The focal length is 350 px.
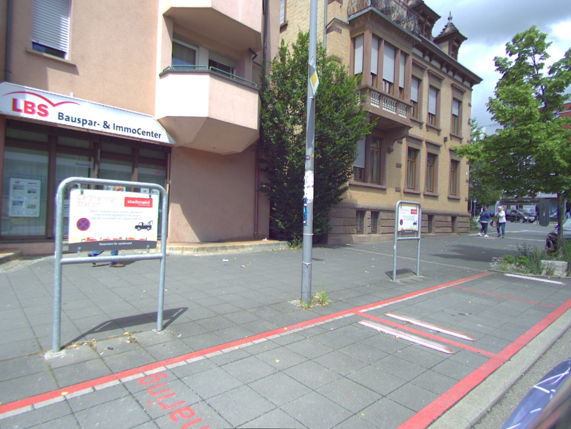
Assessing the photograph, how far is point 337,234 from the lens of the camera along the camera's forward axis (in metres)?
13.5

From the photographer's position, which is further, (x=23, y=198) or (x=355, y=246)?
(x=355, y=246)

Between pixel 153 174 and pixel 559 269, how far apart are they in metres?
11.1

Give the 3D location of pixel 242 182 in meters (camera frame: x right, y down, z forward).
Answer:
(-1.47, -1.07, 12.08)

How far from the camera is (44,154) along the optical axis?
8.27m

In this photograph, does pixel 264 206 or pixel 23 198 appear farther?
pixel 264 206

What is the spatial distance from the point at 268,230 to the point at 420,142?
9.65 meters

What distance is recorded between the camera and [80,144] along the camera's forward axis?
8855 mm

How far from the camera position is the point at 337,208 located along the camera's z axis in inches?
539

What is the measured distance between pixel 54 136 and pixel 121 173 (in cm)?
190

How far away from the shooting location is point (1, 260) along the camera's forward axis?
657 centimetres

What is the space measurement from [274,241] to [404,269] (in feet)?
14.6

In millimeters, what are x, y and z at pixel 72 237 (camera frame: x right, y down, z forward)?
(-2090, 215, 3338)

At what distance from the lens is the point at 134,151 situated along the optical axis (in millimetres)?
9532

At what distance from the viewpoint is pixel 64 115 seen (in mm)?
7572

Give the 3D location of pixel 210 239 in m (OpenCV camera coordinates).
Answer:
(-2.41, 0.76, 11.15)

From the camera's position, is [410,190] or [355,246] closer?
[355,246]

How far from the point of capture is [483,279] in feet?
26.6

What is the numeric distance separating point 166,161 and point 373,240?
8950 mm

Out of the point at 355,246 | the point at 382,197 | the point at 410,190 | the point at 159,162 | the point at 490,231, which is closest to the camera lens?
the point at 159,162

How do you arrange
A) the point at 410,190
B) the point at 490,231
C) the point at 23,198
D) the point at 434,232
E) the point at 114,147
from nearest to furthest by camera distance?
1. the point at 23,198
2. the point at 114,147
3. the point at 410,190
4. the point at 434,232
5. the point at 490,231

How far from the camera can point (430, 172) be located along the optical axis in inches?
755

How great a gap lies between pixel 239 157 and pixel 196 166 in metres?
1.75
